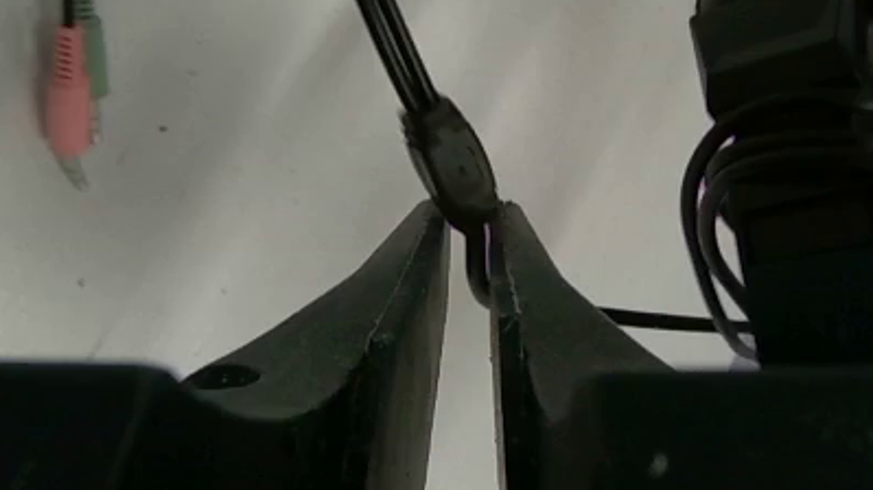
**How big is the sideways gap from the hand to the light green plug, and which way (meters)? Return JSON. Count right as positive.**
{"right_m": -0.092}

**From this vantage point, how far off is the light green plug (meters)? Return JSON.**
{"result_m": 0.205}

